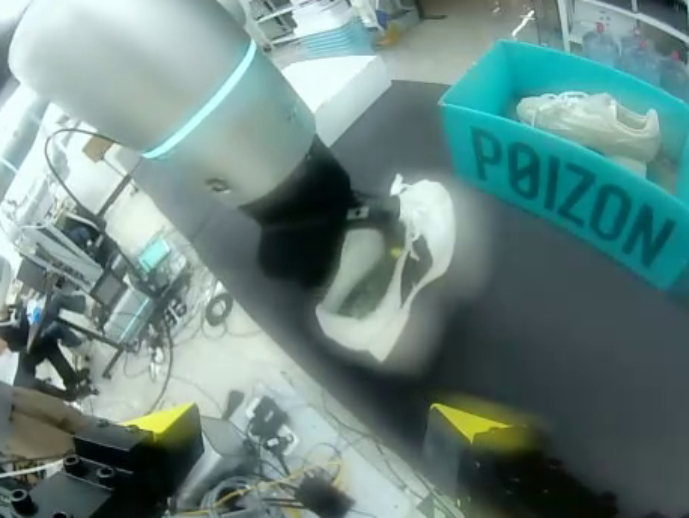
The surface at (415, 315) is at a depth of 16.9 in.
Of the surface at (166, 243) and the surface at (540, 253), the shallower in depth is the surface at (540, 253).
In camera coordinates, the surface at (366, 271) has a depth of 16.0 in.
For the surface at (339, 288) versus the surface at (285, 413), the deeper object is the surface at (285, 413).
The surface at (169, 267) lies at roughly 79.1 in from the camera.
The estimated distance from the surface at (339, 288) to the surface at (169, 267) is 79.5 in.
